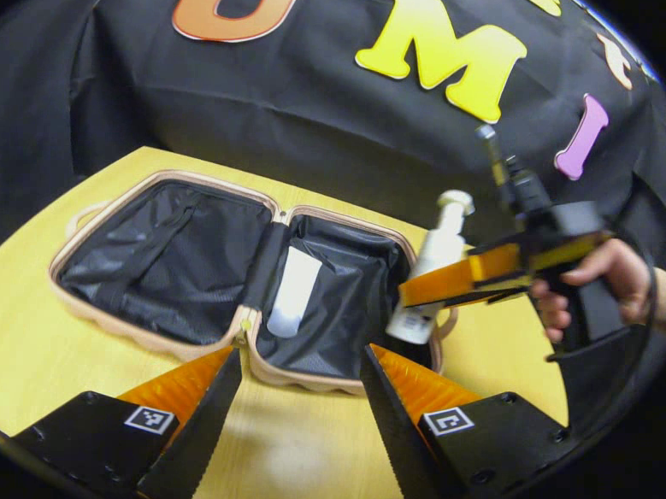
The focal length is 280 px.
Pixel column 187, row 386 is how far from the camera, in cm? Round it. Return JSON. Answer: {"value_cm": 9}
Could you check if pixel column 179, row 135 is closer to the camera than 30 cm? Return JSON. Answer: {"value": false}
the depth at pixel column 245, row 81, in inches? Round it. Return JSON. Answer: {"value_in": 17}
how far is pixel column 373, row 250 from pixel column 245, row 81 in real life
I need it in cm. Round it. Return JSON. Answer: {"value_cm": 47}
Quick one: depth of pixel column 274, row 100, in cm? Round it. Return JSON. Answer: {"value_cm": 47}
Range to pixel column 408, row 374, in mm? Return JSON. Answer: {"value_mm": 111}
